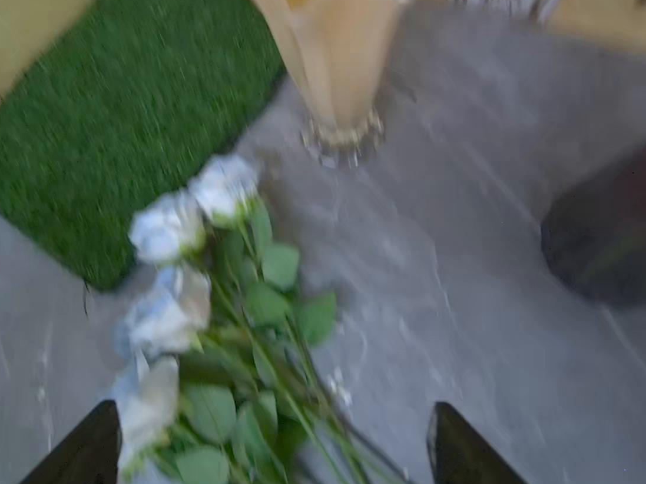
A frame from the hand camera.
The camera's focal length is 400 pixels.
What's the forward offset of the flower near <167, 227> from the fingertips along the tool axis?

247mm

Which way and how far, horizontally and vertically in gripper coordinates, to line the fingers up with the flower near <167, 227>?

Left 93mm, down 96mm

